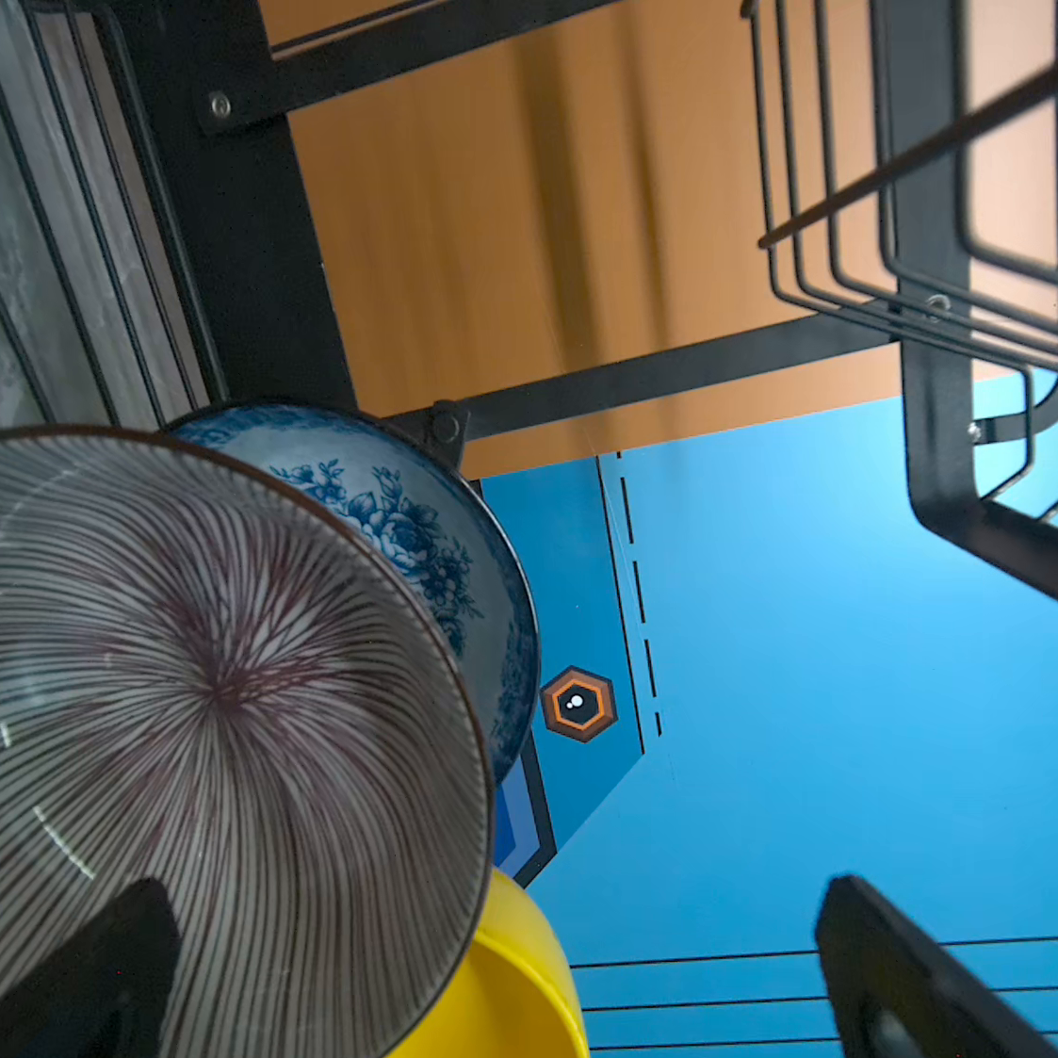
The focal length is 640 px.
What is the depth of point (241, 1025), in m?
0.119
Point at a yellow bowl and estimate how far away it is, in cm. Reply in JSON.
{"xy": [485, 1038], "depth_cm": 22.0}
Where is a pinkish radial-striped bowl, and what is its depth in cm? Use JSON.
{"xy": [94, 704], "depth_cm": 13.4}
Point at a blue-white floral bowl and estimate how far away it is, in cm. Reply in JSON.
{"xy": [410, 511], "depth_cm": 18.9}
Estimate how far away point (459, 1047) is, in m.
0.223
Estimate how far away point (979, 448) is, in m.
0.183
